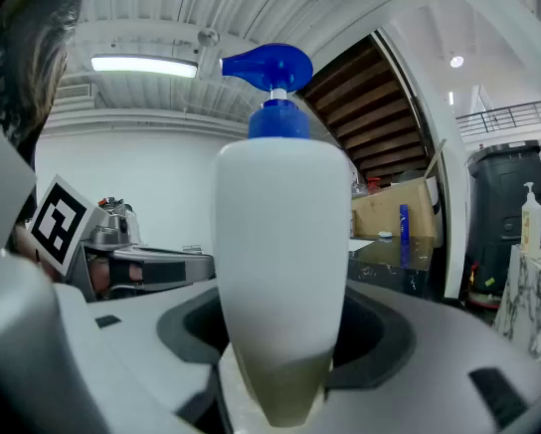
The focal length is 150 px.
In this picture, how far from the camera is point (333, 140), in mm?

3203 mm from the camera.

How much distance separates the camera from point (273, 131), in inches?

Depth: 2.2 in.

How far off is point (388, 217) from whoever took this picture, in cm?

Roughly 73.7 cm.

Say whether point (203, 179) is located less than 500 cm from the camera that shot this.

yes

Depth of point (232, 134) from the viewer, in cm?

Around 259.3 cm.

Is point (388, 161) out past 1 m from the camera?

yes

